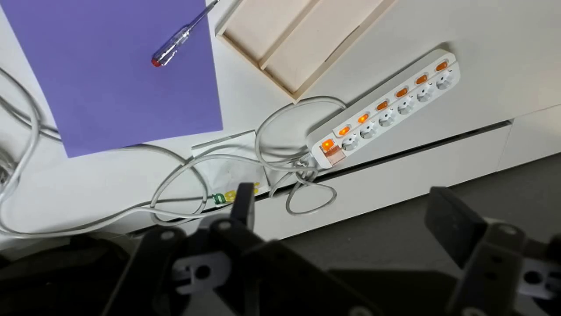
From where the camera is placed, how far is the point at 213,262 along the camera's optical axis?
113mm

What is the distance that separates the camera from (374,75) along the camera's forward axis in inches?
24.02

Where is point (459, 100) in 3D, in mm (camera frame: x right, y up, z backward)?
(388, 130, -703)

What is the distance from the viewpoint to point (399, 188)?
0.820m

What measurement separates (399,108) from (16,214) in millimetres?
742

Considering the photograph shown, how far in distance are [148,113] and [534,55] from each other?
0.786 meters

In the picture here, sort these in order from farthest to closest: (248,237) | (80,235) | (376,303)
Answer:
(80,235) > (248,237) > (376,303)

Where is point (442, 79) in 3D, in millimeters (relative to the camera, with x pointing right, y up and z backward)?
(305, 153, -616)

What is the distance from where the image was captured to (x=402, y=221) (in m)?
0.819

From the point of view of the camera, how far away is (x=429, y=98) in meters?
0.623

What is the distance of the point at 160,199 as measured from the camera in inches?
25.68

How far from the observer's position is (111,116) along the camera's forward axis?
0.530 m

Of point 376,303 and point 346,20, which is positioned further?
point 346,20

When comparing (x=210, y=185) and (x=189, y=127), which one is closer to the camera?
(x=189, y=127)

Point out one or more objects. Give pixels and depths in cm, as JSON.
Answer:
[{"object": "table", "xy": [344, 191], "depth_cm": 77.5}, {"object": "tray", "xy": [250, 26], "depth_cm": 50.0}]

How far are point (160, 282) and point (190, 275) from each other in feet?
0.086

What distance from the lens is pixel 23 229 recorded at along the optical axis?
2.007ft

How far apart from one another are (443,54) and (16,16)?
666mm
